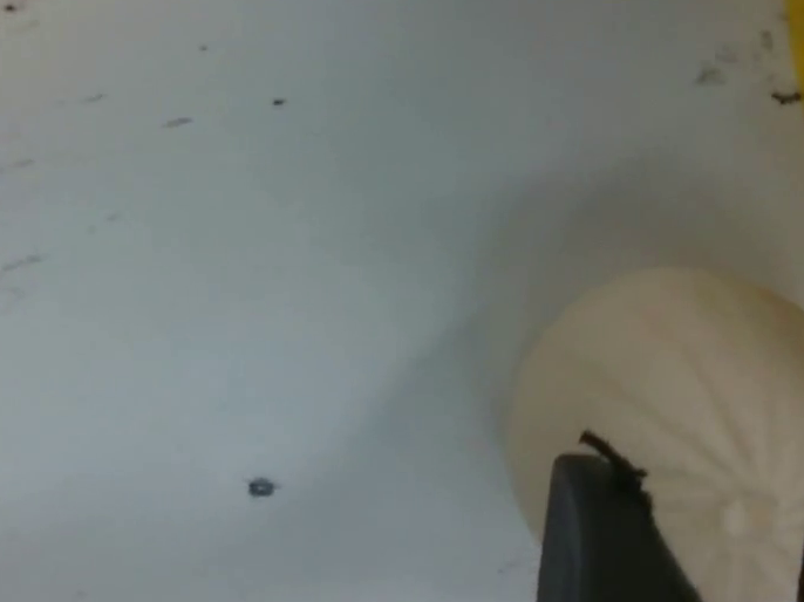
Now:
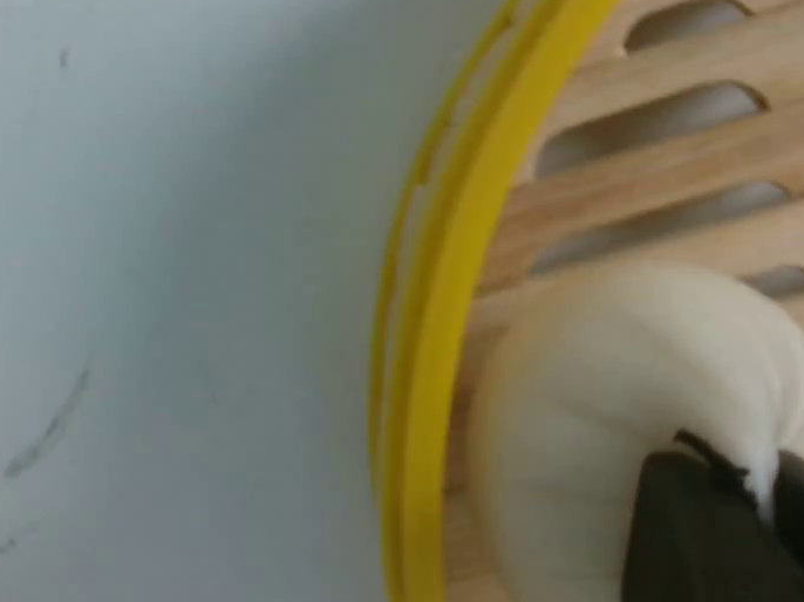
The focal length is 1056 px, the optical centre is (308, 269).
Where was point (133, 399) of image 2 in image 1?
out of view
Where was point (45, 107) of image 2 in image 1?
out of view
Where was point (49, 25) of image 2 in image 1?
out of view
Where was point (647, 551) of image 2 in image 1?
on the gripper
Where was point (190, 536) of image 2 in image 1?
out of view
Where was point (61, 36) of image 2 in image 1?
out of view
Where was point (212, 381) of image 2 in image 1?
out of view
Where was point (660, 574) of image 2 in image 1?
on the gripper
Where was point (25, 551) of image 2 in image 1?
out of view
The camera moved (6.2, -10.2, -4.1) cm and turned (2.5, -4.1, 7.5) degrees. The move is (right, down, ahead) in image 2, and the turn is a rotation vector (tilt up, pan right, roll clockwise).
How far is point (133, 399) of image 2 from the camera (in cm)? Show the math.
Match in image 1: out of view, so can't triangulate
Depth ≈ 19.8 cm
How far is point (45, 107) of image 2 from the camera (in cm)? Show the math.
Match in image 1: out of view, so can't triangulate
Depth ≈ 19.2 cm
